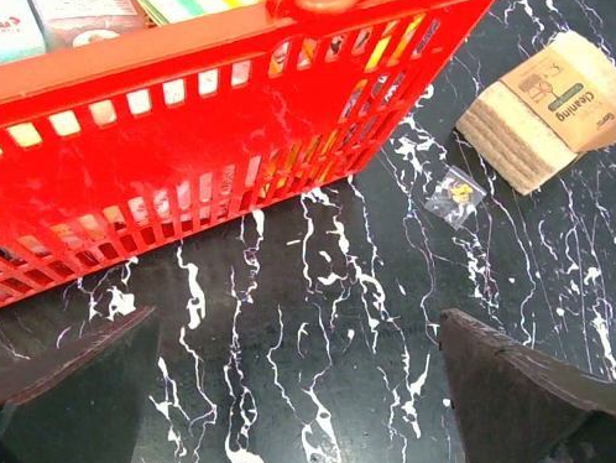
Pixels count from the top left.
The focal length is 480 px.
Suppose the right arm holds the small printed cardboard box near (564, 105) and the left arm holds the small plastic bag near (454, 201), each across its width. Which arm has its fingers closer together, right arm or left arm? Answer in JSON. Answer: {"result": "left arm"}
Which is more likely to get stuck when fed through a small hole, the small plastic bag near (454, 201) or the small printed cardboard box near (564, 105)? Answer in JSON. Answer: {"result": "the small printed cardboard box"}
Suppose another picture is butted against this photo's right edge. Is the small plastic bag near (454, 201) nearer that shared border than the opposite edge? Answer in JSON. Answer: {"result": "yes"}
